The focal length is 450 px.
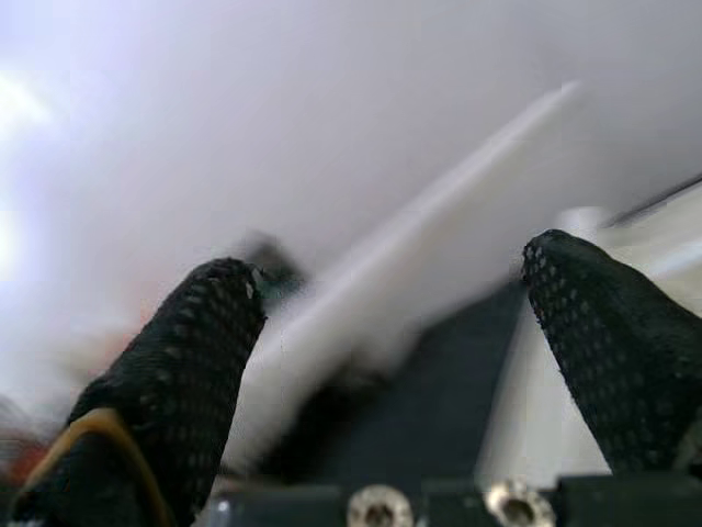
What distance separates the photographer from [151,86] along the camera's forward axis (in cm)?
85.6

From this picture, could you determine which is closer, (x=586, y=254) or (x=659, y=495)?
(x=659, y=495)

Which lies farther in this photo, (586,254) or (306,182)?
(306,182)

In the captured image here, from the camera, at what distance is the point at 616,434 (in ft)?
0.225

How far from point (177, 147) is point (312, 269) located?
0.367m

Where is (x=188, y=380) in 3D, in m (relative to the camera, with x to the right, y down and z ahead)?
(-0.026, 0.019, 0.069)

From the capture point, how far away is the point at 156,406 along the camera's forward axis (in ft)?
0.210

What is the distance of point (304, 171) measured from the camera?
0.833 m

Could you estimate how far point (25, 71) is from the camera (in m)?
0.907

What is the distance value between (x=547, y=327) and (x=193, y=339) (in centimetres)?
6.9

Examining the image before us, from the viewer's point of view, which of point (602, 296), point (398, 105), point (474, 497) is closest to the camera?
point (474, 497)

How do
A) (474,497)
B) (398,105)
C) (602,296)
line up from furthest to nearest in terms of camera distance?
1. (398,105)
2. (602,296)
3. (474,497)

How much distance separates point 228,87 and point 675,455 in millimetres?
881

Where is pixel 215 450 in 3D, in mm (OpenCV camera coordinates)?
(-23, 32, 75)

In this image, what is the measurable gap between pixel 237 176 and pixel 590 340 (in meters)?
0.863

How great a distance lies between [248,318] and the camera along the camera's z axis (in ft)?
0.301

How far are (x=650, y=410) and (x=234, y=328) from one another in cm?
6.8

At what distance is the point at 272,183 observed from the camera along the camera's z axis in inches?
33.80

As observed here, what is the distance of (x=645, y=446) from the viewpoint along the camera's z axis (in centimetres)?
6.4

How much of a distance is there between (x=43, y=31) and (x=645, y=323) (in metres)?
1.122

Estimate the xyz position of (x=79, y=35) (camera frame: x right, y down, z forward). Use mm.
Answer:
(-528, -427, 846)

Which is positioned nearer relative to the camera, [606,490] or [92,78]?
[606,490]

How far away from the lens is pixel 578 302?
0.079 m
